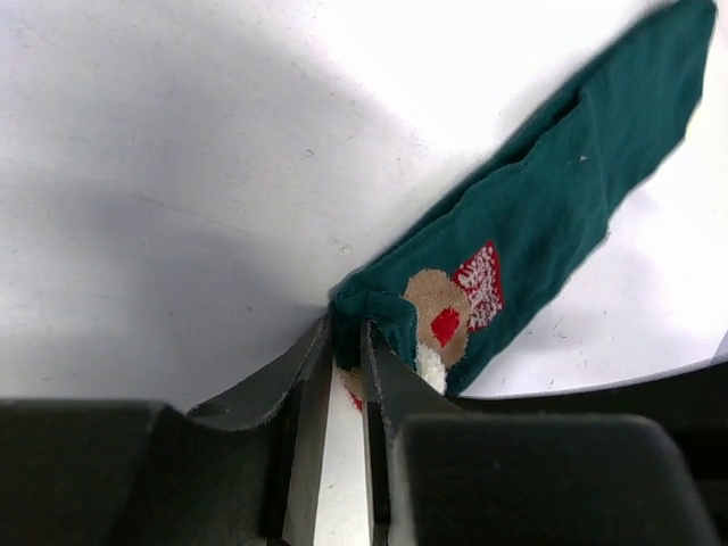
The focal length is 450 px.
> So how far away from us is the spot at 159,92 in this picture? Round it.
10 centimeters
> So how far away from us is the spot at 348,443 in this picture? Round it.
18 centimeters
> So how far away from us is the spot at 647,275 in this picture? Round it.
33 centimeters
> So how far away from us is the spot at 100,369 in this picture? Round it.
11 centimeters
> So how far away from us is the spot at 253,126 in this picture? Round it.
11 centimeters
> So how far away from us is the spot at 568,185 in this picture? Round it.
20 centimeters
